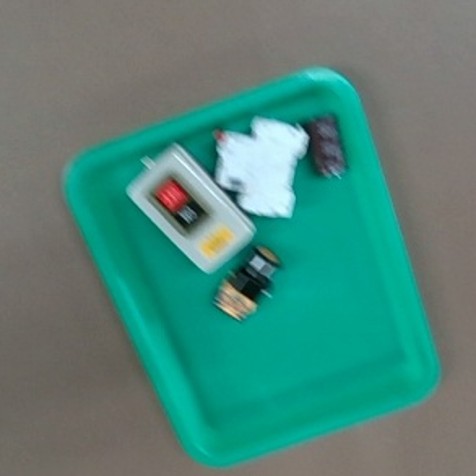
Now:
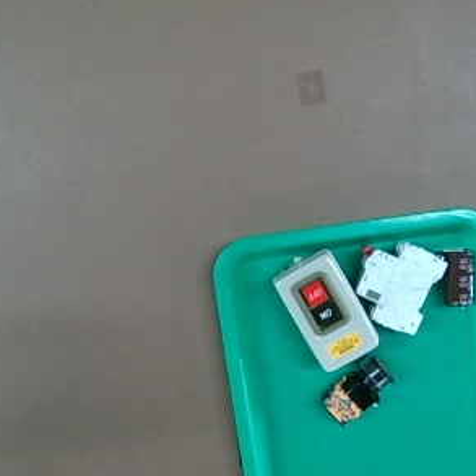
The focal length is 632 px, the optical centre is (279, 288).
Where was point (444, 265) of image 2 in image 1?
[304, 136]
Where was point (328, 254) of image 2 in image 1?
[177, 149]
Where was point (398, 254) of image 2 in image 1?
[253, 133]
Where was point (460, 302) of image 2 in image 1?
[331, 172]
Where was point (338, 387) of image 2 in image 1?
[226, 284]
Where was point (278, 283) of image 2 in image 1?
[131, 192]
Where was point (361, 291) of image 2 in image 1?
[223, 182]
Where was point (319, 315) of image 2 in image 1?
[181, 217]
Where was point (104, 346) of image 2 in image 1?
out of view
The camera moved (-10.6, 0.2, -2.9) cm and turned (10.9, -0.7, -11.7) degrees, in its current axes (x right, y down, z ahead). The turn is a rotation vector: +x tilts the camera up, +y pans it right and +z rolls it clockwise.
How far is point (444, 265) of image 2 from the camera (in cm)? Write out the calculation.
Match in image 1: (304, 136)
Lens distortion: small
With the camera's turn undone = (304, 136) rotated by (-10.9, 0.7, 11.7) degrees = (328, 267)
Parallax in x = 328 − 444 = -116 px
Pixels from centre = 328 − 279 = 49 px
Depth = (focal length × move right − pixels from centre × move ahead) / parallax = (632 × (-10.6) − 49 × (-2.9)) / (-116) = (-6699.2 − (-142.1)) / (-116) = -6557.1 / (-116) = 56.5 cm
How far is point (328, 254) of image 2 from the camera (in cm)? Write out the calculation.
Match in image 1: (177, 149)
Lens distortion: small
With the camera's turn undone = (177, 149) rotated by (-10.9, 0.7, 11.7) degrees = (205, 254)
Parallax in x = 205 − 328 = -123 px
Pixels from centre = 205 − 279 = -74 px
Depth = (focal length × move right − pixels from centre × move ahead) / parallax = (632 × (-10.6) − (-74) × (-2.9)) / (-123) = (-6699.2 − 214.6) / (-123) = -6913.8 / (-123) = 56.2 cm
